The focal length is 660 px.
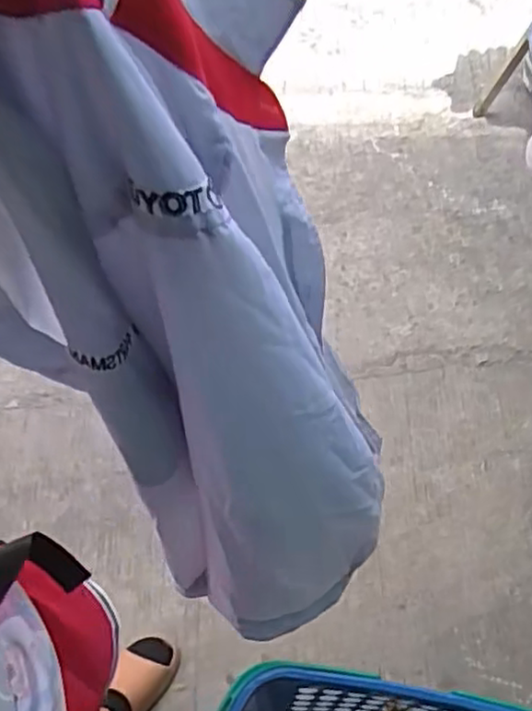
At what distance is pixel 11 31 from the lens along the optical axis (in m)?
0.293

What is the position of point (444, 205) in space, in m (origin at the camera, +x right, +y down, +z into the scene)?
(0.446, -0.361, 1.626)

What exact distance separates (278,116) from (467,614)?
965 mm

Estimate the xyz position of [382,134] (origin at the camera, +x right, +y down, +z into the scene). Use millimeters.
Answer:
(310, -555, 1737)

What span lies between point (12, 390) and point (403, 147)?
1.088m

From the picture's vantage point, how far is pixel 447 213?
5.275 ft

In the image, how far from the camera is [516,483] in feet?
4.074

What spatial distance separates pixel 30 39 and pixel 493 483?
45.71 inches

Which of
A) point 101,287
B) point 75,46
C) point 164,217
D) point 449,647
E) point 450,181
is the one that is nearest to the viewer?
point 75,46

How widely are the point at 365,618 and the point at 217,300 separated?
93.1cm

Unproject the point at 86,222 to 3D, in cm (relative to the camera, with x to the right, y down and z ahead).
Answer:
(-9.1, -6.7, 38.0)

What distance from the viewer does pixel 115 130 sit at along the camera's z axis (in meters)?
0.321

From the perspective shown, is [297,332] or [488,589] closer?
[297,332]

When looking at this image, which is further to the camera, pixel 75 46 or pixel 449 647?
pixel 449 647

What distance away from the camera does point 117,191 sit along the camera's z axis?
35.7 cm

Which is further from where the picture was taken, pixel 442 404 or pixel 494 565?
pixel 442 404

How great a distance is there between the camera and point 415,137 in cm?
173.5

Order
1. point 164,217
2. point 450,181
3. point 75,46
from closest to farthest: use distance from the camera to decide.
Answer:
point 75,46 → point 164,217 → point 450,181

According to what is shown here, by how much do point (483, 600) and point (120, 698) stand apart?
2.096 feet

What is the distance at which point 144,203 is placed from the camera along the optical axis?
329 mm

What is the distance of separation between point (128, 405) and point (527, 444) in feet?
3.342

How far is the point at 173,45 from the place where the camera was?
0.337 metres

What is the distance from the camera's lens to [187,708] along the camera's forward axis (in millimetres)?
1085
